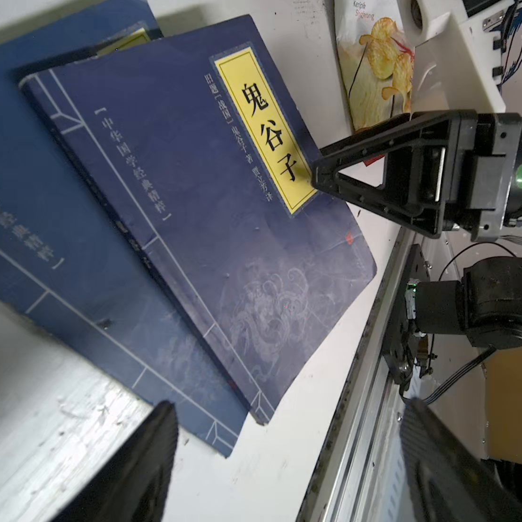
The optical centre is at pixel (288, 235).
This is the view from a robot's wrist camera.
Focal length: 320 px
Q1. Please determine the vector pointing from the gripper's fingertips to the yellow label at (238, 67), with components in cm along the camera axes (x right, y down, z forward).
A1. (-2.8, -13.8, 8.8)

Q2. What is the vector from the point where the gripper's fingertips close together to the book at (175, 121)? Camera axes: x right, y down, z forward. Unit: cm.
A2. (-5.3, -10.0, 5.8)

